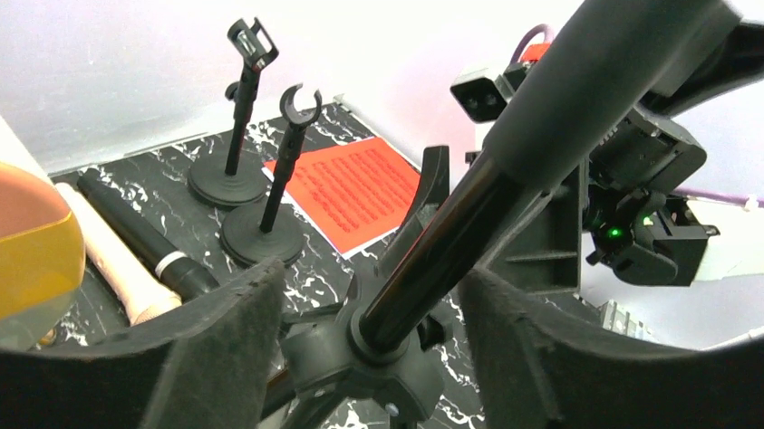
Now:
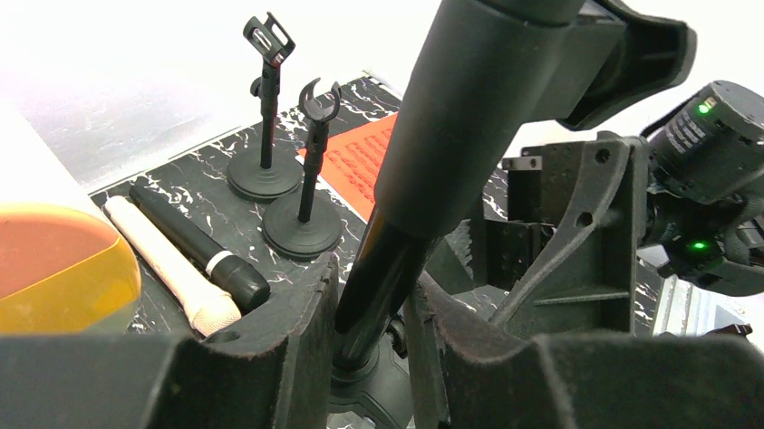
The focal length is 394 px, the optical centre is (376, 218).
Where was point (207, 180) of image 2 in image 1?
[165, 180]
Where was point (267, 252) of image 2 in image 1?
[224, 259]
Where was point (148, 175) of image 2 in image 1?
[100, 167]
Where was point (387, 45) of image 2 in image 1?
[360, 76]
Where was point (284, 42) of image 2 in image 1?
[267, 48]
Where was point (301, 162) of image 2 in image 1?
[266, 174]
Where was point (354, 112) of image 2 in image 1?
[323, 134]
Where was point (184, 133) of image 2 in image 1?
[146, 131]
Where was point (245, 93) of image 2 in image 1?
[216, 100]
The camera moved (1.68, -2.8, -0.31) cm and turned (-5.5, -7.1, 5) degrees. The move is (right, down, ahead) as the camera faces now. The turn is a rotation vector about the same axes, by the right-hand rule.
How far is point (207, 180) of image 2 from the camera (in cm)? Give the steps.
Same point in image 1: (165, 180)
Lens distortion: small
Corrected for the turn = (165, 180) rotated by (5.5, 7.1, -5) degrees = (218, 160)
Disparity in y = 160 − 180 = -20 px
Pixels from centre = 160 − 218 = -58 px
Depth = (focal length × move down − pixels from centre × move ahead) / disparity = (394 × (-2.8) − (-58) × (-0.31)) / (-20) = (-1103.2 − 17.98) / (-20) = -1121.18 / (-20) = 56.1 cm
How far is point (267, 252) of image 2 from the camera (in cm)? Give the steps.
Same point in image 1: (224, 259)
Lens distortion: small
Corrected for the turn = (224, 259) rotated by (5.5, 7.1, -5) degrees = (281, 231)
Disparity in y = 231 − 252 = -21 px
Pixels from centre = 231 − 218 = 13 px
Depth = (focal length × move down − pixels from centre × move ahead) / disparity = (394 × (-2.8) − 13 × (-0.31)) / (-21) = (-1103.2 − (-4.03)) / (-21) = -1099.17 / (-21) = 52.3 cm
